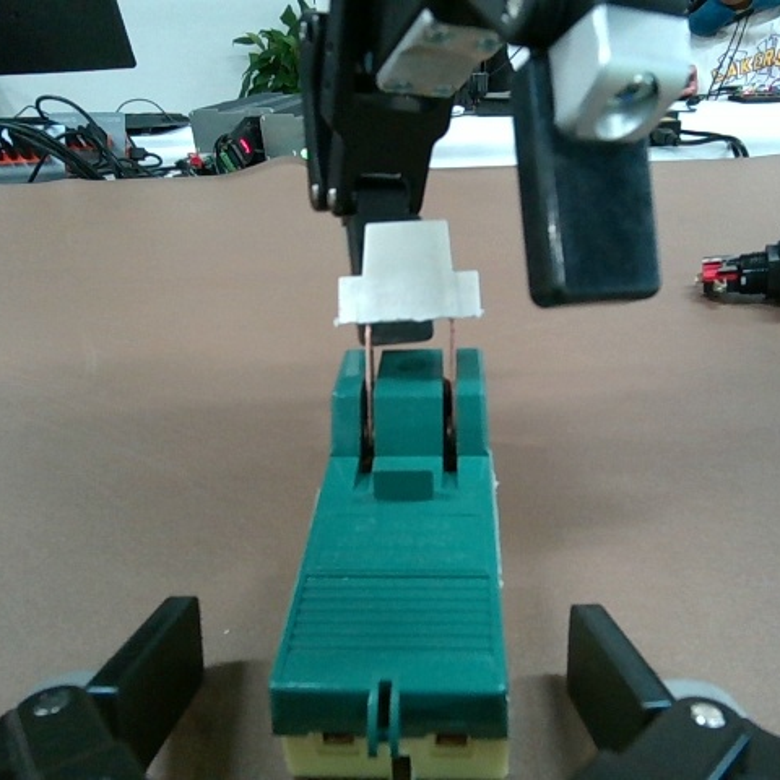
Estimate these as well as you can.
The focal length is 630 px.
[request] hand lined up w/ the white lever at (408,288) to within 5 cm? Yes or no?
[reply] no
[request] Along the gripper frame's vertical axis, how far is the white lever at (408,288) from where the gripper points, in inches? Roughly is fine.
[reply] up 4 in
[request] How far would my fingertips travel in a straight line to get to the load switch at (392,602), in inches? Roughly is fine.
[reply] 2 in
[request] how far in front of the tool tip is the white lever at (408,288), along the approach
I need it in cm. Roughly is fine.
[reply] 2 cm
